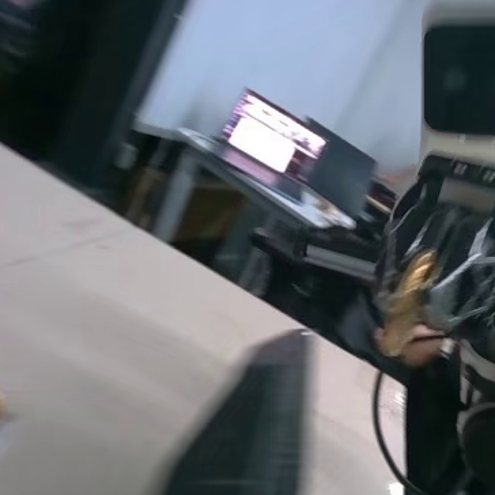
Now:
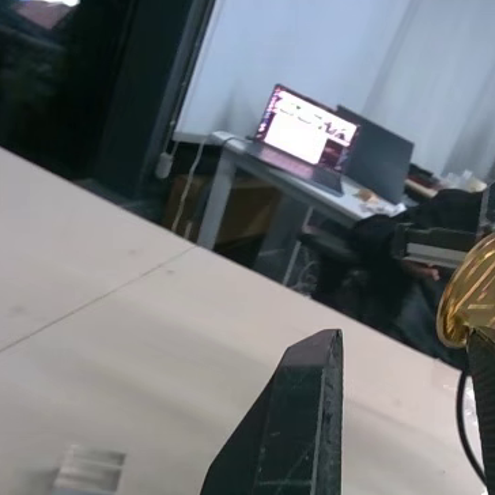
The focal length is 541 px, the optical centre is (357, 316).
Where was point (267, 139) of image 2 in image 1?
[232, 141]
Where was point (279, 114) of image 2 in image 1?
[246, 118]
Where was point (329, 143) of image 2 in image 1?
[297, 153]
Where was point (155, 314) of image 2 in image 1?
[82, 284]
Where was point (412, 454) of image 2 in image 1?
[322, 440]
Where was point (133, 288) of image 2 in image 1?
[63, 258]
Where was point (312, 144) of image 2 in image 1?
[279, 153]
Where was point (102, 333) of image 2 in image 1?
[22, 294]
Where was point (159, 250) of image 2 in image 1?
[98, 227]
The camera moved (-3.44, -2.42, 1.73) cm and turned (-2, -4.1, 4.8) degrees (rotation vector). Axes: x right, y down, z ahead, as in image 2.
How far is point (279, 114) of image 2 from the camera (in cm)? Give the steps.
Same point in image 1: (246, 118)
Lens distortion: small
With the camera's turn undone = (246, 118) rotated by (2, 4.1, -4.8) degrees = (268, 108)
Parallax in x = 268 - 279 = -11 px
Pixels from centre = 268 - 357 = -89 px
Depth = (focal length · move right - pixels from centre · move ahead) / parallax = (541 · (-3.44) - (-89) · 1.73) / (-11) = (-1861.04 - (-153.97)) / (-11) = -1707.07 / (-11) = 155.2 cm
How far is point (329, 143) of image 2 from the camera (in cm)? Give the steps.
Same point in image 1: (297, 153)
Lens distortion: small
With the camera's turn undone = (297, 153) rotated by (2, 4.1, -4.8) degrees = (321, 137)
Parallax in x = 321 - 329 = -8 px, too small to triangulate
Depth ≈ 157.1 cm
